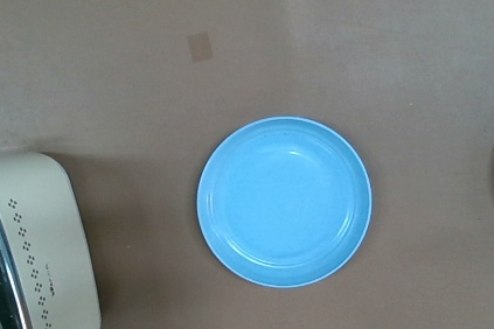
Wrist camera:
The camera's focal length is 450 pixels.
Measured across, the blue plate at pixel (285, 193) comes to 198 millimeters.
The blue plate at pixel (285, 193) lies at roughly 530 millimeters from the camera.
